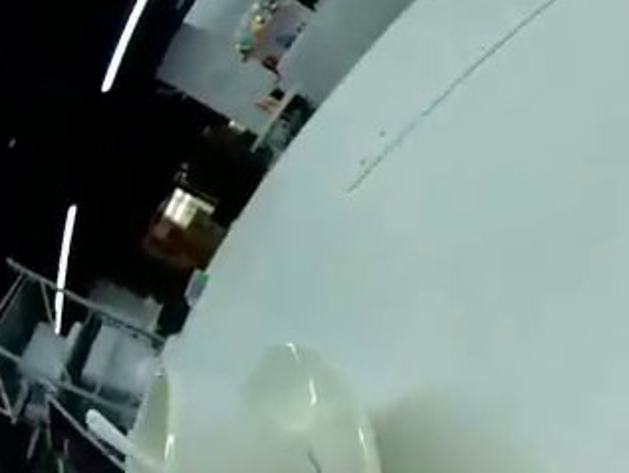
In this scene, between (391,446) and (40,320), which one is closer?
(391,446)

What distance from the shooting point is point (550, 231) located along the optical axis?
156 millimetres

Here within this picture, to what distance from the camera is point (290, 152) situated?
1007mm

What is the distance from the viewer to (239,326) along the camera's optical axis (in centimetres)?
54.7

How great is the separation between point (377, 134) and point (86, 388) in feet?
8.29

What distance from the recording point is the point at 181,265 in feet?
18.31

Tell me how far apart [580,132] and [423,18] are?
0.53 metres

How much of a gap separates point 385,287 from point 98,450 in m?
0.69

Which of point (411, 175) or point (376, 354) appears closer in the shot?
point (376, 354)

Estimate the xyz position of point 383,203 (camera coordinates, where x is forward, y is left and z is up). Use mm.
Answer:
(328, -54, 27)

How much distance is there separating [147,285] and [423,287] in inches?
228.03

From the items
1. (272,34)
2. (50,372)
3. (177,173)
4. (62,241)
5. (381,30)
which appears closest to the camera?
(381,30)

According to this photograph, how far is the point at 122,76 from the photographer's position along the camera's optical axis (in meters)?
4.24

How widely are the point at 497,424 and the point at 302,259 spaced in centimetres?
32.7

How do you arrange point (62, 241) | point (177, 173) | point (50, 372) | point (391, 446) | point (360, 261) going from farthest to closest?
point (177, 173) > point (62, 241) > point (50, 372) > point (360, 261) > point (391, 446)

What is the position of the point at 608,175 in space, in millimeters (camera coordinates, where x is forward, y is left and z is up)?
(141, -117, 32)

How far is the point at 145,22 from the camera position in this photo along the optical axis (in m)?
4.03

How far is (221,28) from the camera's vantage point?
12.245ft

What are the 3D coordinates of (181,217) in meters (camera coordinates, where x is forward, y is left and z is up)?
(5.544, 1.803, 0.312)

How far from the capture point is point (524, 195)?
0.603 feet

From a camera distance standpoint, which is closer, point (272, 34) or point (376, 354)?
point (376, 354)

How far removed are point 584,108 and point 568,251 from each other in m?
0.09

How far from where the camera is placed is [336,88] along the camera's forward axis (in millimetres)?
954
